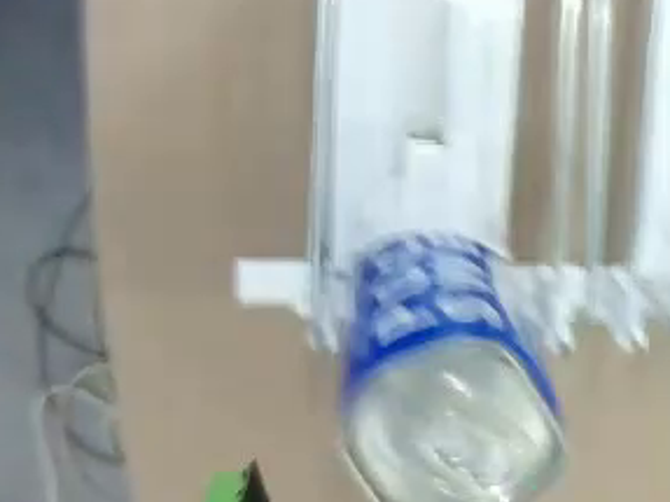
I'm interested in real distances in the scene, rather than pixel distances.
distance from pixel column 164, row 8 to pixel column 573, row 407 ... 23.0 cm
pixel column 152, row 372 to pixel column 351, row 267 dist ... 9.8 cm
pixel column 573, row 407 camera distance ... 34.4 cm
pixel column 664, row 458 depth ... 35.1 cm
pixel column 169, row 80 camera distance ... 30.6 cm
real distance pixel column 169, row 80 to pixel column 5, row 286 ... 113.5 cm
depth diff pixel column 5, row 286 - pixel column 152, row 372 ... 98.1 cm
